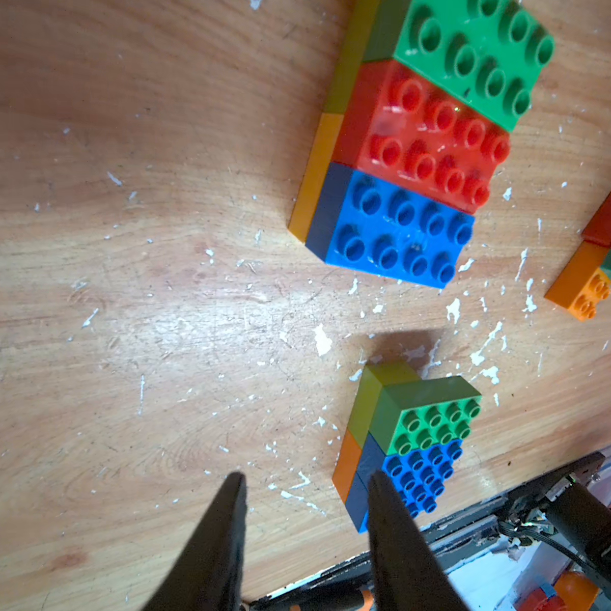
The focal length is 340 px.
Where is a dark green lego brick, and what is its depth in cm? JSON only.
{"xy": [425, 412], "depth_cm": 19.2}
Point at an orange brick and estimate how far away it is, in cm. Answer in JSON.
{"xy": [581, 287], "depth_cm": 24.9}
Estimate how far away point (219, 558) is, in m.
0.068
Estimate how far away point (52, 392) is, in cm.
14.3
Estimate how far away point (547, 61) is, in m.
0.123
